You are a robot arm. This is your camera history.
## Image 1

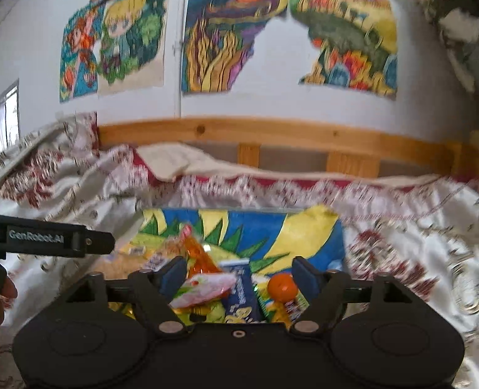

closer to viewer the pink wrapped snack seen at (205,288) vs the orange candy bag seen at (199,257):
the pink wrapped snack
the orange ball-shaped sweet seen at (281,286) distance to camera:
22 centimeters
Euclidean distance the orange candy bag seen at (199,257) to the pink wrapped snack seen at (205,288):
5 centimeters
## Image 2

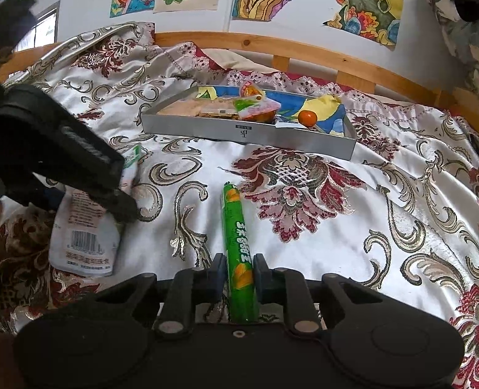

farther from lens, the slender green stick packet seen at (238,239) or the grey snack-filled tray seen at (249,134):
the grey snack-filled tray
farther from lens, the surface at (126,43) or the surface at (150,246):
the surface at (126,43)
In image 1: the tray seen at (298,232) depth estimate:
35 centimeters
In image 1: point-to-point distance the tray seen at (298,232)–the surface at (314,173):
17 centimeters
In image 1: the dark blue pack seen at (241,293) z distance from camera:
24 centimeters
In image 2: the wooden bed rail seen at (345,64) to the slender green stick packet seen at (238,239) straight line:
62 centimeters
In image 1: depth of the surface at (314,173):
46 centimeters
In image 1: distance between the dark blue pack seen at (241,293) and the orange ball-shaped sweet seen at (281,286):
5 centimeters
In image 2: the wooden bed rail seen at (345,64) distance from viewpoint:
52 centimeters
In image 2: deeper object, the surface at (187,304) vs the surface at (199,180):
the surface at (199,180)
